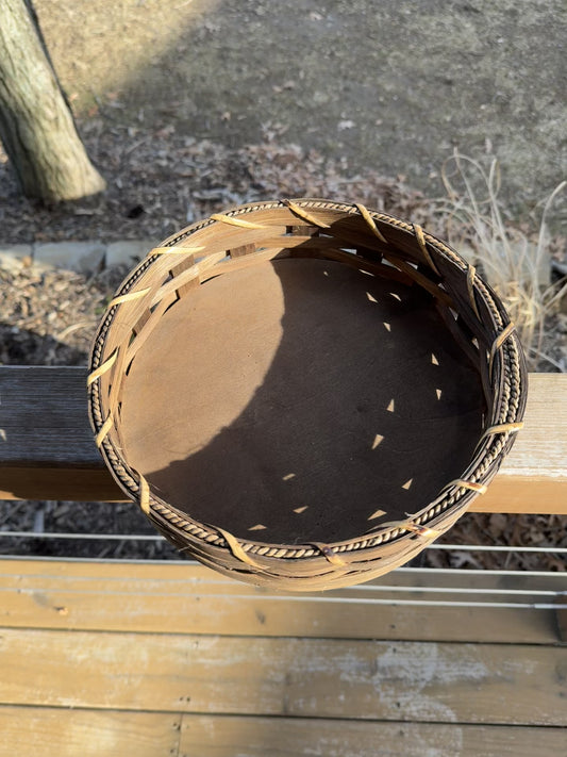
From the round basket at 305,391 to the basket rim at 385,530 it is 199 millimetres.
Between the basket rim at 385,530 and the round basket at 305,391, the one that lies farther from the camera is the round basket.
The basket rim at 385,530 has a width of 317 millimetres.
